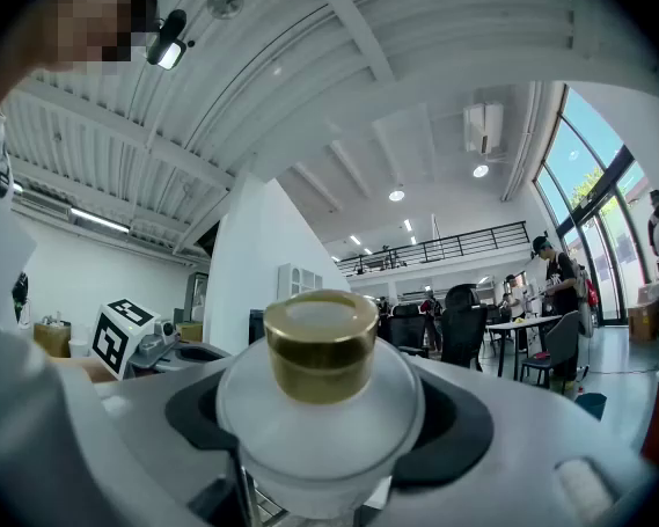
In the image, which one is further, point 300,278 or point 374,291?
point 374,291

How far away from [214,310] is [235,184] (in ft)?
4.010

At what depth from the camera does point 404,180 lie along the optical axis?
18.749 feet

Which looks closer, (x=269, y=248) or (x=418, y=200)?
(x=269, y=248)

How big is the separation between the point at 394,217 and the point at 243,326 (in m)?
6.650

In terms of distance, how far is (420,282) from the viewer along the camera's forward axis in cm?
589.1

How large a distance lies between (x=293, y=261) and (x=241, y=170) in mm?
1792

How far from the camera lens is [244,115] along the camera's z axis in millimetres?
1105

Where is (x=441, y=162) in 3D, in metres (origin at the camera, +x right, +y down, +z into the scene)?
(3.675, -3.309, 4.739)

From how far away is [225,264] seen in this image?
3.980ft

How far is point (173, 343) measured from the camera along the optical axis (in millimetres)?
188

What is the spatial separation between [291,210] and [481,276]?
6.465 meters

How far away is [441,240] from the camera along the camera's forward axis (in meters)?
5.450

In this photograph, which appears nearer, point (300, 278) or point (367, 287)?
point (300, 278)

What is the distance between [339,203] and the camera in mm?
7023

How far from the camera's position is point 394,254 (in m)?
6.414

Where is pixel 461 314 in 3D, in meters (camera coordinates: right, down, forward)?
(0.827, 0.310, 0.919)
